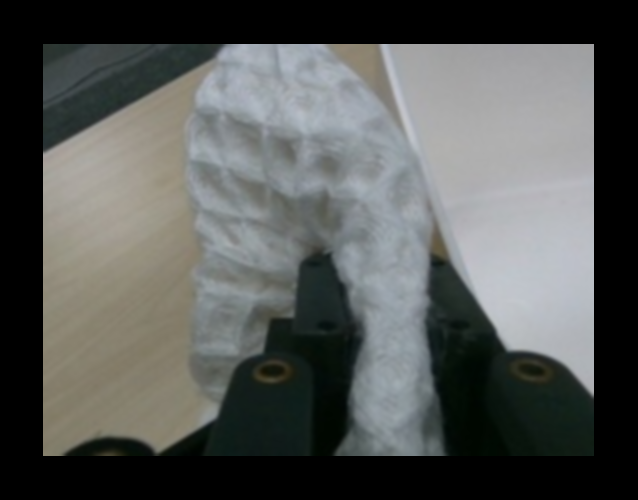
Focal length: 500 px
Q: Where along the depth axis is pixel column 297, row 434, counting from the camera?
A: Depth: 59 mm.
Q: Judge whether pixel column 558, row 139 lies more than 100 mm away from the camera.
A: yes
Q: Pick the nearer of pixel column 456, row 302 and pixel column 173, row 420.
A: Pixel column 456, row 302 sits closer.
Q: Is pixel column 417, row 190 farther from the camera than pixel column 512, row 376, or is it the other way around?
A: That's pixel column 417, row 190.
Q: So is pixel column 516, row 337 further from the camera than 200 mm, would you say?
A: yes
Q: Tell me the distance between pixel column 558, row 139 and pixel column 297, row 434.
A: Straight line: 286 mm.
